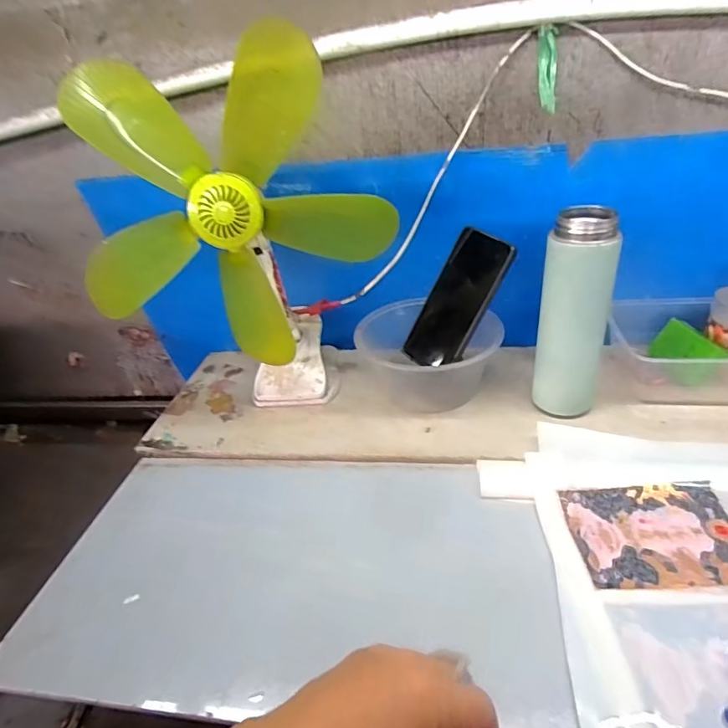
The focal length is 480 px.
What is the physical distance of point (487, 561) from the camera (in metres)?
0.397

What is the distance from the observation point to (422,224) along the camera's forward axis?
559 millimetres

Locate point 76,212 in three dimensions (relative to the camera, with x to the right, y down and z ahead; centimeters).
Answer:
(-37.9, -19.9, 63.4)

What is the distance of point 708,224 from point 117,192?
2.279 ft

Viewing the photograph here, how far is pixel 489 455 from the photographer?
1.608 ft

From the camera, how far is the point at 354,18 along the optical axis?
0.480 meters

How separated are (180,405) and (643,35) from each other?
0.633m

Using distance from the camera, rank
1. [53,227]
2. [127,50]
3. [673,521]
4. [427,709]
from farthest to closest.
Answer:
1. [53,227]
2. [127,50]
3. [673,521]
4. [427,709]

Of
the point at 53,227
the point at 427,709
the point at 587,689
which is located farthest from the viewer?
the point at 53,227

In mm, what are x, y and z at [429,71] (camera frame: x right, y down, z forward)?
(67, -297, 488)

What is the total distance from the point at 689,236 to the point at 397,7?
39.8 cm

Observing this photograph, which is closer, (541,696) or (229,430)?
(541,696)

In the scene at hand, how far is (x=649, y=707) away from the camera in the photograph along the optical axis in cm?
29.9

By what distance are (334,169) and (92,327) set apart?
439 mm

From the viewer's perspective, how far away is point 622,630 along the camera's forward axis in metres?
0.337

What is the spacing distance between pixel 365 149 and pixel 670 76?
0.306m

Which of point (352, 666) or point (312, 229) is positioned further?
point (312, 229)

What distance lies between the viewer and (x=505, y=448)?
1.628 ft

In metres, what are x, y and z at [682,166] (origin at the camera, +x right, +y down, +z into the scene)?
(0.336, -0.209, 0.507)

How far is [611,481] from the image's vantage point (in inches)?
17.30

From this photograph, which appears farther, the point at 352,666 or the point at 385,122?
the point at 385,122

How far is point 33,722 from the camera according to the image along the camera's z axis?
456mm

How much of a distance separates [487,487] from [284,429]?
0.230 m
